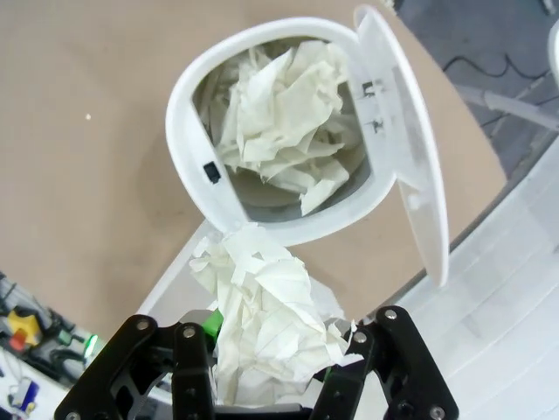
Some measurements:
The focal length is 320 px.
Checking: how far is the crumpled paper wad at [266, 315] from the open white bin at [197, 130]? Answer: approx 11 cm
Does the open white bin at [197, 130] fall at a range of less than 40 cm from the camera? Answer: Yes.
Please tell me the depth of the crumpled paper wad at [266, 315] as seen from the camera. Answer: Estimated at 11 cm.
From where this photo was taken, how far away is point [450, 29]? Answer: Its depth is about 101 cm.
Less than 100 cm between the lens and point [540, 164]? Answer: No.
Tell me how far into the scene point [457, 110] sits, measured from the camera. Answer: Approximately 31 cm.
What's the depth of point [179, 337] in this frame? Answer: It's 10 cm away.
